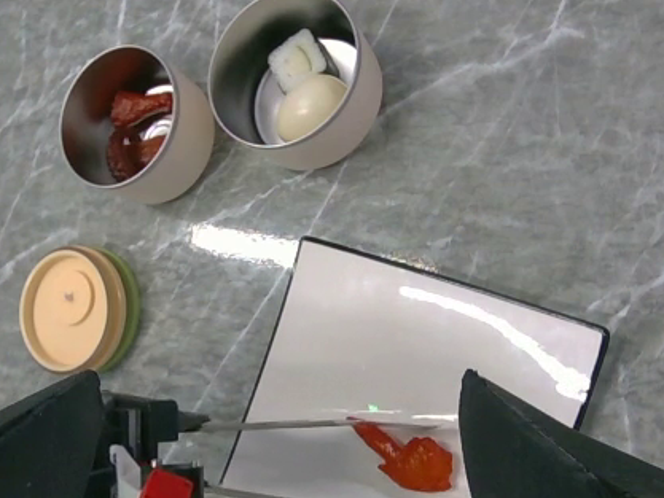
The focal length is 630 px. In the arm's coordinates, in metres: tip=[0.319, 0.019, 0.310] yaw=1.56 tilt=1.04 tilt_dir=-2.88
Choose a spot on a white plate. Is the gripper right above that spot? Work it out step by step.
White plate: at (376, 336)
Spot straight below the gripper: (481, 382)
Offset right in the picture ≈ -0.068 m
Offset up in the picture ≈ 0.032 m
Picture right, in the arm's axes = (cos(yaw), sin(yaw)) = (cos(1.56), sin(1.56)) = (0.011, 1.000)
Picture up, in the arm's axes = (-sin(yaw), cos(yaw)) = (-1.000, 0.011)
Move = offset right × picture right + offset up × picture up = -0.068 × (0.011, 1.000) + 0.032 × (-1.000, 0.011) = (-0.033, -0.068) m
Goal = tip + move = (0.319, 0.019) + (-0.033, -0.068) = (0.286, -0.049) m
Distance to move = √((-0.033)² + (-0.068)²) = 0.076 m
Lined up (within 0.02 m)? 0.076 ≥ 0.02, so no
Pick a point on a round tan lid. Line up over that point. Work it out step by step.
Round tan lid: at (66, 301)
Spot straight below the gripper: (481, 382)
Offset right in the picture ≈ -0.342 m
Offset up in the picture ≈ 0.069 m
Picture right, in the arm's axes = (cos(yaw), sin(yaw)) = (cos(1.56), sin(1.56)) = (0.011, 1.000)
Picture up, in the arm's axes = (-sin(yaw), cos(yaw)) = (-1.000, 0.011)
Move = offset right × picture right + offset up × picture up = -0.342 × (0.011, 1.000) + 0.069 × (-1.000, 0.011) = (-0.073, -0.341) m
Goal = tip + move = (0.319, 0.019) + (-0.073, -0.341) = (0.246, -0.322) m
Distance to move = √((-0.073)² + (-0.341)²) = 0.349 m
Already lined up (within 0.02 m)? 0.349 ≥ 0.02, so no
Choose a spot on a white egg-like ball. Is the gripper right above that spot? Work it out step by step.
White egg-like ball: at (309, 105)
Spot straight below the gripper: (481, 382)
Offset right in the picture ≈ -0.105 m
Offset up in the picture ≈ 0.195 m
Picture right, in the arm's axes = (cos(yaw), sin(yaw)) = (cos(1.56), sin(1.56)) = (0.011, 1.000)
Picture up, in the arm's axes = (-sin(yaw), cos(yaw)) = (-1.000, 0.011)
Move = offset right × picture right + offset up × picture up = -0.105 × (0.011, 1.000) + 0.195 × (-1.000, 0.011) = (-0.196, -0.103) m
Goal = tip + move = (0.319, 0.019) + (-0.196, -0.103) = (0.123, -0.084) m
Distance to move = √((-0.196)² + (-0.103)²) = 0.221 m
Lined up (within 0.02 m)? 0.221 ≥ 0.02, so no
